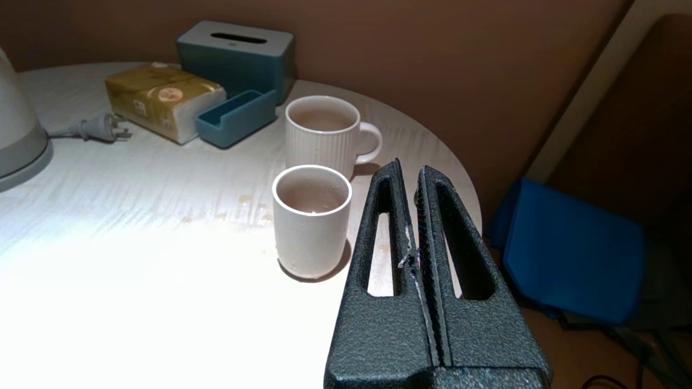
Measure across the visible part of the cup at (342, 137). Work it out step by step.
Actual size ≈ 12.9 cm
Edge pixels: (286, 126), (381, 146)
Apparent size = √((381 − 286)² + (146 − 126)²) = 97 px
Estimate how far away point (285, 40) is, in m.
0.672
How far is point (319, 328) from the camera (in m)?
0.375
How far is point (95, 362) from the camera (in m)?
0.327
